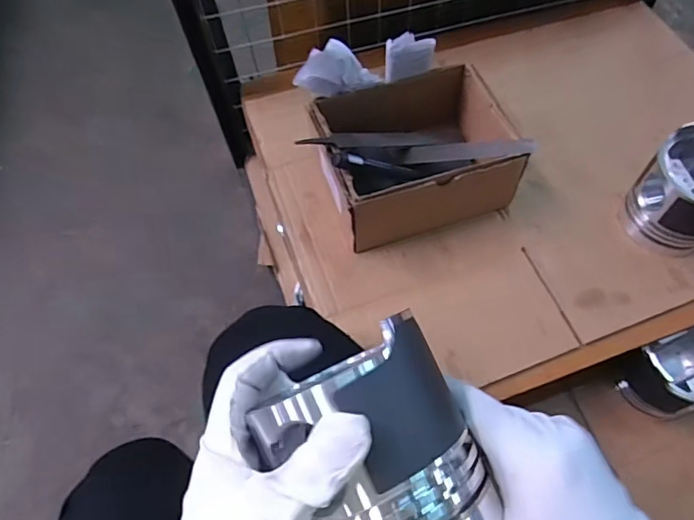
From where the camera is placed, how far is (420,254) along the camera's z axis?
0.559 metres

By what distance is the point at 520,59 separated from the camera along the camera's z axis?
77.7 centimetres

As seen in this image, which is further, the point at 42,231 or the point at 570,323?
the point at 42,231

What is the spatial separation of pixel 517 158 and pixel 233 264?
0.578 metres

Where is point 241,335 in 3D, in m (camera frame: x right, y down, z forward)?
(-0.082, 0.059, 0.408)

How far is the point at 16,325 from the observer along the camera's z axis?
36.36 inches

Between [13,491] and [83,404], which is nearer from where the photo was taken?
[13,491]

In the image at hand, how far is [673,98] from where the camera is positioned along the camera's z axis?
648 mm

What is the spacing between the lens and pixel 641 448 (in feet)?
1.872

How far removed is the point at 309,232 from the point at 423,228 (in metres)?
0.128

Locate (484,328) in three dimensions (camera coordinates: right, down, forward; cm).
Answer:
(14.2, 7.1, 51.8)

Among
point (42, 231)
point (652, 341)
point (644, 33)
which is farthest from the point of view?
point (42, 231)

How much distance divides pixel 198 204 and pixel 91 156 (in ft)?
0.808

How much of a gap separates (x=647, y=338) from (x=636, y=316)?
2.4 centimetres

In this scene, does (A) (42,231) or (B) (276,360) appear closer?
(B) (276,360)

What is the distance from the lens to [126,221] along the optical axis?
1.006 metres

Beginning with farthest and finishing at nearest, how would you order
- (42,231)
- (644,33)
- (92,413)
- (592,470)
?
(42,231), (92,413), (644,33), (592,470)

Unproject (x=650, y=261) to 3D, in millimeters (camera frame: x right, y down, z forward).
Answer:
(337, 1, 540)

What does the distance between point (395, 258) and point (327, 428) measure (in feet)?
1.169

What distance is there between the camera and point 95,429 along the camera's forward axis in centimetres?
79.1

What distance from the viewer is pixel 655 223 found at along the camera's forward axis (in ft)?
1.712

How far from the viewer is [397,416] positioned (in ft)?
0.773

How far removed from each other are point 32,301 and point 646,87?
1.049 metres
